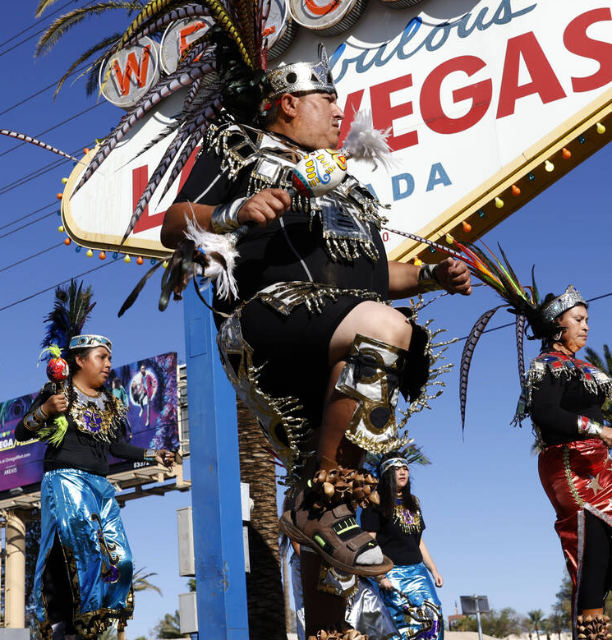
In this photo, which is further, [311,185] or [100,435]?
[100,435]

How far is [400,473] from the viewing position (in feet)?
21.7

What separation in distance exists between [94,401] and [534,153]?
3.64 metres

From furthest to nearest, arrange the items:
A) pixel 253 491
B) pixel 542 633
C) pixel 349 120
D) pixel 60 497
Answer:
pixel 542 633
pixel 253 491
pixel 349 120
pixel 60 497

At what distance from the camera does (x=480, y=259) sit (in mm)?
5634

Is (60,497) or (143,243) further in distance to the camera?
(143,243)

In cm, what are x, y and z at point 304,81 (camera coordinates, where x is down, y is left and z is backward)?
(-78, 1, -328)

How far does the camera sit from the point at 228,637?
864cm

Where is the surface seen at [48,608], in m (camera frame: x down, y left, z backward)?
(1.68, 1.50, -5.97)

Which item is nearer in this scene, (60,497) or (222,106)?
(222,106)

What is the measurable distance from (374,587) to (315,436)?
11.2 ft

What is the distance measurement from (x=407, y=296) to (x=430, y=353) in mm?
525

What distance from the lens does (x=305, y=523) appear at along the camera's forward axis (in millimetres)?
2832

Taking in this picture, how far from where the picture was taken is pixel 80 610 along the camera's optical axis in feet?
18.9

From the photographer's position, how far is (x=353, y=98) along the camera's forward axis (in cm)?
867

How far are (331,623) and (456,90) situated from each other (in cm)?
593

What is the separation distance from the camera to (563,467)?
4973mm

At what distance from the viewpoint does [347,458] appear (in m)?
2.87

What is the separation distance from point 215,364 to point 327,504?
6.73m

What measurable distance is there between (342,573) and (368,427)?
414 mm

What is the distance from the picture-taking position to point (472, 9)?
27.5 ft

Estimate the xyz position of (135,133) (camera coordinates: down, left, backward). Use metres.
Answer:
(-1.88, 1.71, -10.04)

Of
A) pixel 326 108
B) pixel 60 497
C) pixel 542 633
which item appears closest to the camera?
pixel 326 108
